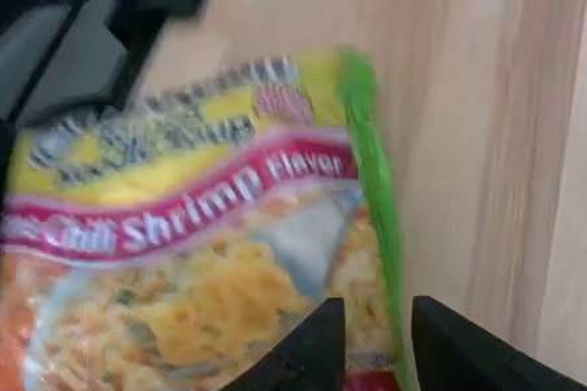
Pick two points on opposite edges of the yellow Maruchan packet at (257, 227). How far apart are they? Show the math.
Actual size ≈ 12.9 cm
Edges: (2, 222), (399, 230)
Apparent size = √((399 - 2)² + (230 - 222)²) = 397 px
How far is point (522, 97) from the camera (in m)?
0.143
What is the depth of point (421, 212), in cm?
14.0
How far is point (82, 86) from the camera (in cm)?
20.9
